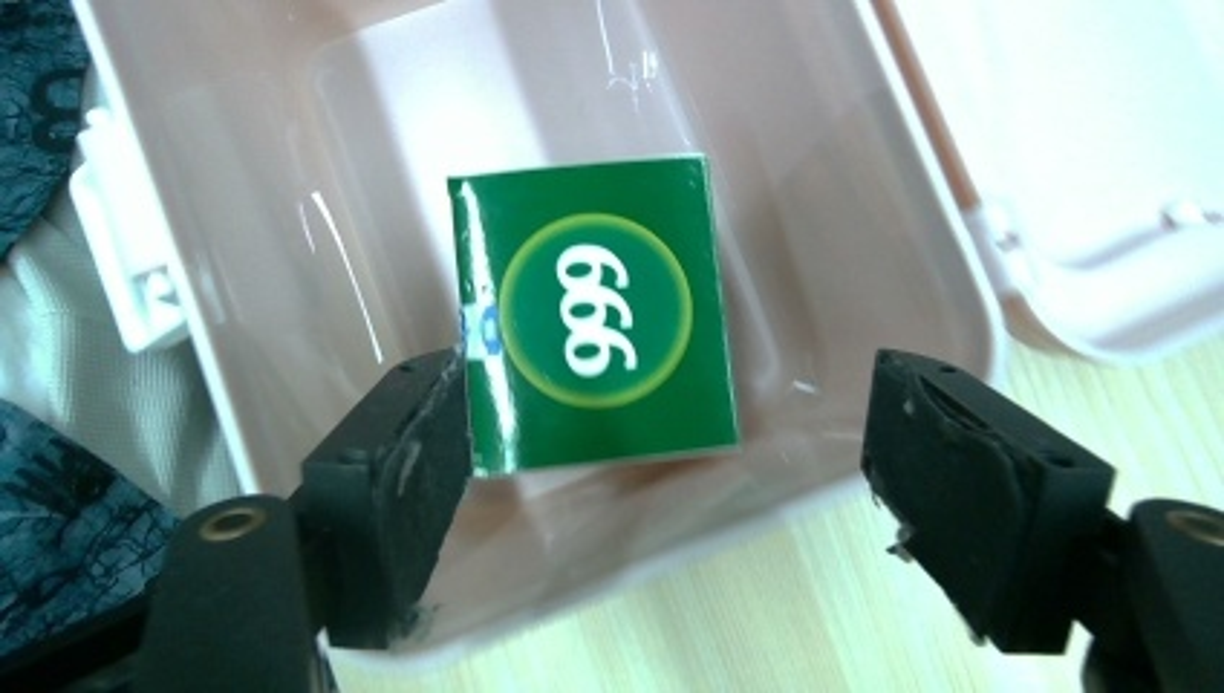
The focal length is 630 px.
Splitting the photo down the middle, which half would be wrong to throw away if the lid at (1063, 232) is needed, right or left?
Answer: right
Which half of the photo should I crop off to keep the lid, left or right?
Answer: left
